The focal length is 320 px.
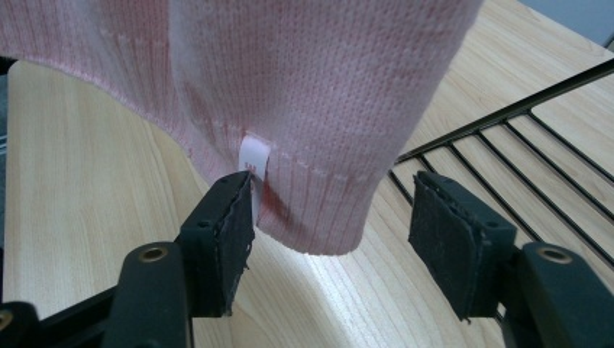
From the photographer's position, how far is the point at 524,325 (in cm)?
6.4

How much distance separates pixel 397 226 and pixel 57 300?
23.2 cm

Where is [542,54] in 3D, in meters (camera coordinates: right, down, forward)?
(0.264, -0.134, 0.349)

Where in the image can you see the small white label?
(255, 160)

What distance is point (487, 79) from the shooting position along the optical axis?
1.065 ft

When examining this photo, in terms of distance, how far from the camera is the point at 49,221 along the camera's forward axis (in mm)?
233

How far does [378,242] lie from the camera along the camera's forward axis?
0.223m

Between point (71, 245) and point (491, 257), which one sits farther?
point (71, 245)

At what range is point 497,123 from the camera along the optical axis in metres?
0.287

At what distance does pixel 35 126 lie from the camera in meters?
0.290

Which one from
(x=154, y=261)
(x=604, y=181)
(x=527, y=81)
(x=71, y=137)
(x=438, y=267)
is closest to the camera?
(x=154, y=261)

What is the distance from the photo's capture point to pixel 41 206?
240mm

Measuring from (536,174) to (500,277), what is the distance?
9.24 inches

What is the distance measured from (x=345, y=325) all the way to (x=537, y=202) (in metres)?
0.177

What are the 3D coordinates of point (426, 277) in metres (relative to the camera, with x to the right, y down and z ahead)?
(0.080, 0.069, 0.208)

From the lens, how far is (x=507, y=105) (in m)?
0.302

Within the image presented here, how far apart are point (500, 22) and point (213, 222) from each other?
45.7 centimetres

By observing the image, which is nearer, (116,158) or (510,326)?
(510,326)
